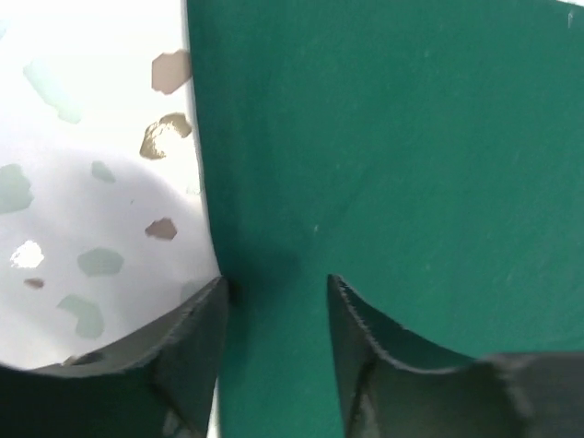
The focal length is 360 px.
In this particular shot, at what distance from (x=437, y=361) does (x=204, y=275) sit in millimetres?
101

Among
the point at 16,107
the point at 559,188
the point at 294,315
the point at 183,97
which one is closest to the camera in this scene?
the point at 16,107

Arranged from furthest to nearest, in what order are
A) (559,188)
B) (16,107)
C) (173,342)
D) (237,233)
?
1. (559,188)
2. (237,233)
3. (16,107)
4. (173,342)

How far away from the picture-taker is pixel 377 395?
0.217ft

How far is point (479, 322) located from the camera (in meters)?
0.256

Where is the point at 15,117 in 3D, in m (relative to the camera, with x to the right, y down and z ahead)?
(-0.081, -0.030, 0.105)

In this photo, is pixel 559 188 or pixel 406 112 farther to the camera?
pixel 559 188

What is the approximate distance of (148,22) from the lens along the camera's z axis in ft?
0.382

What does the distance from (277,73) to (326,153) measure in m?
0.040

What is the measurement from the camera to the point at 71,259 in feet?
0.393

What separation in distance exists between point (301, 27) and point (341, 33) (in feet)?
0.064

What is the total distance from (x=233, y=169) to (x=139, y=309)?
0.064 m

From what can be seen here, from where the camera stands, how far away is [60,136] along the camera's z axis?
0.111 meters

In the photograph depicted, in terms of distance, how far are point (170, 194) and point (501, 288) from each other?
0.803 feet

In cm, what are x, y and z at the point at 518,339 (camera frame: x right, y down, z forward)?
(18.8, 10.0, 29.2)

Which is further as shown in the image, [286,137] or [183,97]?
[286,137]

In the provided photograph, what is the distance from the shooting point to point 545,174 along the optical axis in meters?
0.257

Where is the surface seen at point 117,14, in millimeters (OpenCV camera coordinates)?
(-54, -64, 112)

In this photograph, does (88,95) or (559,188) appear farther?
(559,188)

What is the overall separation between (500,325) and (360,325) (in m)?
0.238

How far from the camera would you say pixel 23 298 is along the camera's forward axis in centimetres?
11.5

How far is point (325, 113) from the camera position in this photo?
0.512ft

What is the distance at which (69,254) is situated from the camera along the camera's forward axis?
0.392 feet
